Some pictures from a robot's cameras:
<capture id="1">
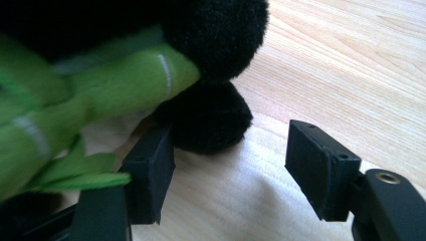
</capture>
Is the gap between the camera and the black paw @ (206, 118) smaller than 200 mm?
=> yes
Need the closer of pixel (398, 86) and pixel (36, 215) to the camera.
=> pixel (36, 215)
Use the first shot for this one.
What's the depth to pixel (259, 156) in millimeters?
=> 129
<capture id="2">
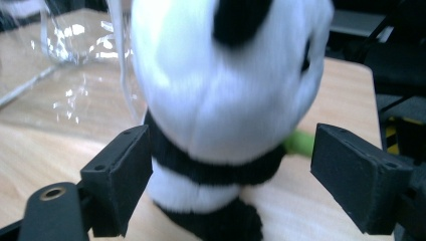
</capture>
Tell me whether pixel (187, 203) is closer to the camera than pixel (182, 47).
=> no
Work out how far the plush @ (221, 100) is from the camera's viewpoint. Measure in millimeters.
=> 107
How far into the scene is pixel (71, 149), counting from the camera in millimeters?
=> 262
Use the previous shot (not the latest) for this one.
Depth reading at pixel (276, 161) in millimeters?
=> 127
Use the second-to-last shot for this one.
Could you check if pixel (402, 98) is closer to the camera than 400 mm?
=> yes
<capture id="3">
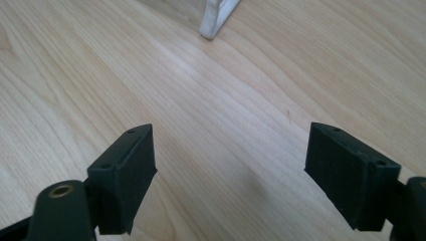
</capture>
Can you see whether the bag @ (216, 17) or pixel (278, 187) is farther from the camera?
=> bag @ (216, 17)
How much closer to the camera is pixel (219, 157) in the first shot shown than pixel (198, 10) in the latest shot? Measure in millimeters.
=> 45
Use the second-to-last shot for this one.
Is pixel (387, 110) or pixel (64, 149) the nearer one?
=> pixel (64, 149)
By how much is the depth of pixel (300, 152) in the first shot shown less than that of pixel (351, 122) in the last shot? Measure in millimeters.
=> 65
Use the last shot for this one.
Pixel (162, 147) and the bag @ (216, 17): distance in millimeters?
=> 99
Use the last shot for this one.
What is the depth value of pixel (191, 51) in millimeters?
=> 158
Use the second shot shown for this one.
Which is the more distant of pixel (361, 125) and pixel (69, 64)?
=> pixel (69, 64)
